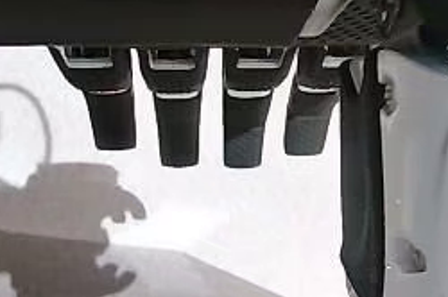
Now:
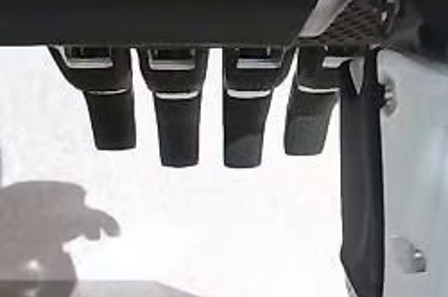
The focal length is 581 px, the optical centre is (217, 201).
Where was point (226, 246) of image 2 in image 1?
[253, 237]
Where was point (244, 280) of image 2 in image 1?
[268, 271]
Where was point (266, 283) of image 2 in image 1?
[289, 277]
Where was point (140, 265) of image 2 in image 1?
[169, 248]
